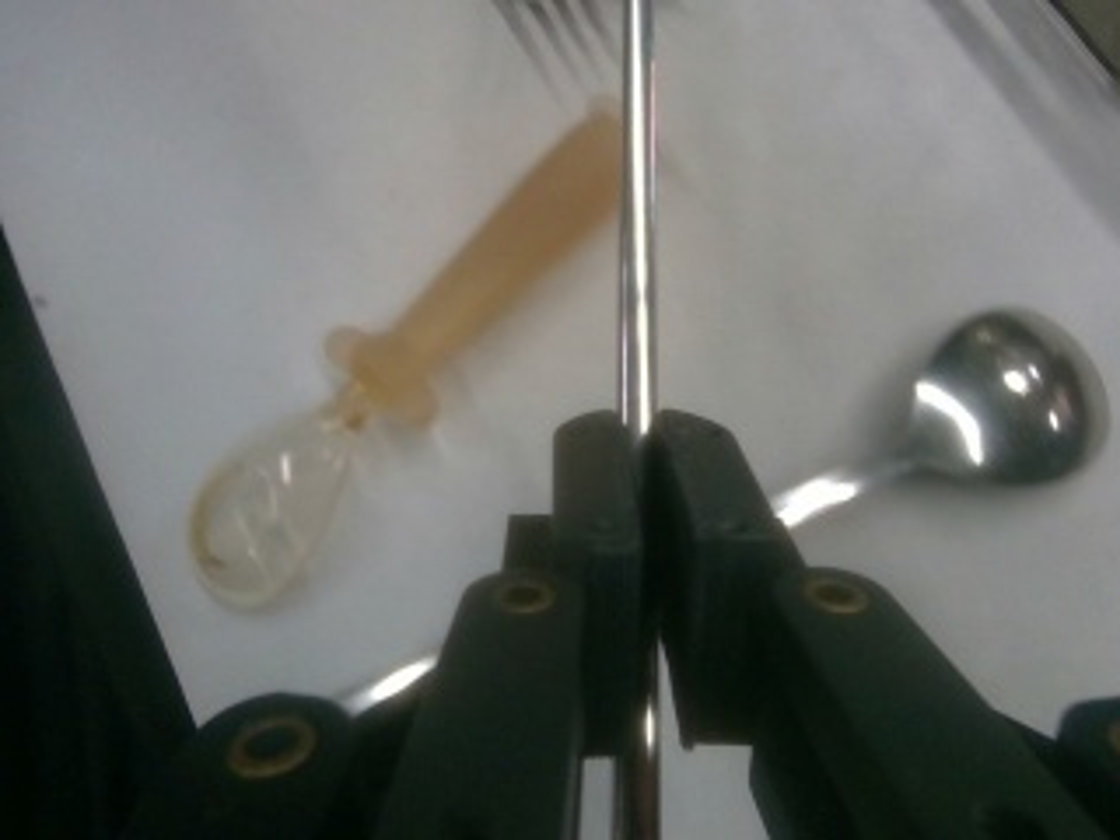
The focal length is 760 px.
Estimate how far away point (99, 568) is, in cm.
19.0
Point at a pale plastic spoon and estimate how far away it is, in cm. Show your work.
Pixel: (267, 498)
Edges: (206, 584), (609, 114)
Size in pixels = sqrt((609 - 206)^2 + (584 - 114)^2) = 619 px
Real size: about 12.5 cm
Distance = focal length * real size / size in pixels = 760 * 12.5 / 619 = 15.3 cm
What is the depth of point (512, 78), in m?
0.180
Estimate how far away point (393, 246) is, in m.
0.169
